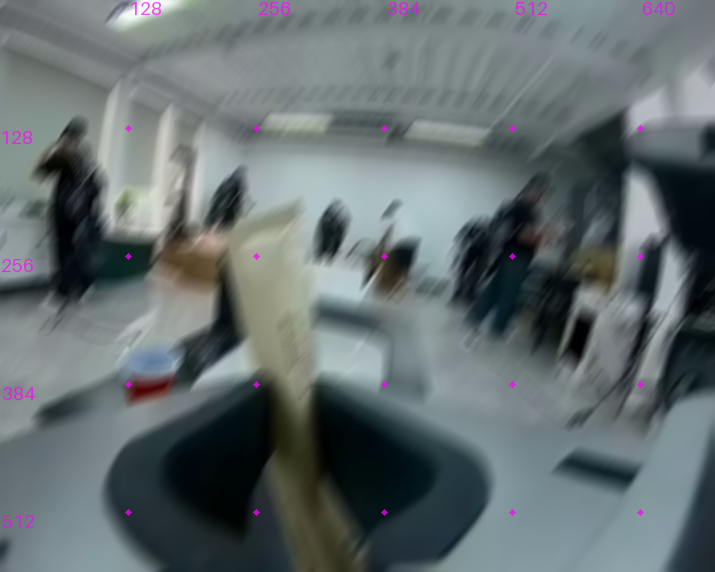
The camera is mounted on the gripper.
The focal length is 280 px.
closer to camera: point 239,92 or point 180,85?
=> Should be point 180,85.
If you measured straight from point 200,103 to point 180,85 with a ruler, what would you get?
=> Roughly 1.7 feet in a straight line.
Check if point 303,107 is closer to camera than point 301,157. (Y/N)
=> Y.
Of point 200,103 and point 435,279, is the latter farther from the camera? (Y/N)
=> Y.
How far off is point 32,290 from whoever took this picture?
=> That's 5.2 feet.
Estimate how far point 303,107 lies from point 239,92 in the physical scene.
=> My estimate is 3.5 feet.
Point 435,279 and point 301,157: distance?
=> Roughly 11.0 feet.
